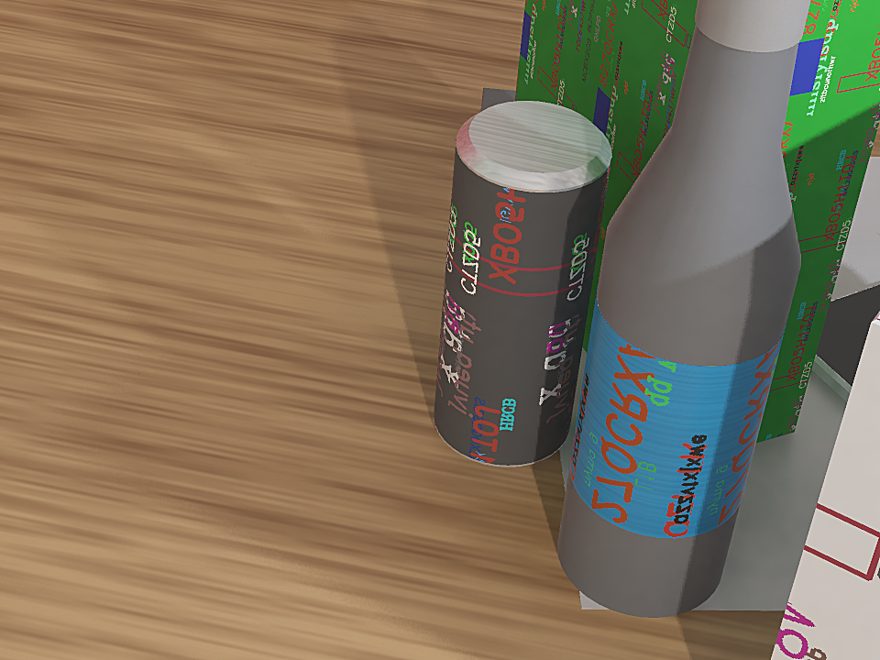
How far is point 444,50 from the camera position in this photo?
33.72 inches

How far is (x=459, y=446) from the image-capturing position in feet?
2.002

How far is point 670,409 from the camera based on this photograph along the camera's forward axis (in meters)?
0.500

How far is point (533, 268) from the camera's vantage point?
0.549 meters

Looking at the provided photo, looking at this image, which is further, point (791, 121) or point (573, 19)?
point (573, 19)

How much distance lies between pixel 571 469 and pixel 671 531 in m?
0.042

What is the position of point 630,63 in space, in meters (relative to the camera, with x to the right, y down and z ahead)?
(0.069, -0.096, 0.584)

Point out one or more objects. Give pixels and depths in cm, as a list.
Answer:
- bottle (687, 325): 47.9 cm

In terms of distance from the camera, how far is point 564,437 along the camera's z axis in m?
0.617

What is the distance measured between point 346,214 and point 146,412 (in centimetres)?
15.6

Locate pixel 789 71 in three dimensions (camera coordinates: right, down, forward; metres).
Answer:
(0.097, -0.072, 0.448)

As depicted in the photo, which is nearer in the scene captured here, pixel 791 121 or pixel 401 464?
pixel 791 121

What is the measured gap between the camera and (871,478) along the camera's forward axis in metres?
0.415

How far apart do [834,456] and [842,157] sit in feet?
0.541

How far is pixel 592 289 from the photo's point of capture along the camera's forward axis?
0.651m

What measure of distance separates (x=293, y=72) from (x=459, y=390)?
0.960 ft

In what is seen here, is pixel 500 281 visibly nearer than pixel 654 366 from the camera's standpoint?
No

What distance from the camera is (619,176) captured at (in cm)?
61.0
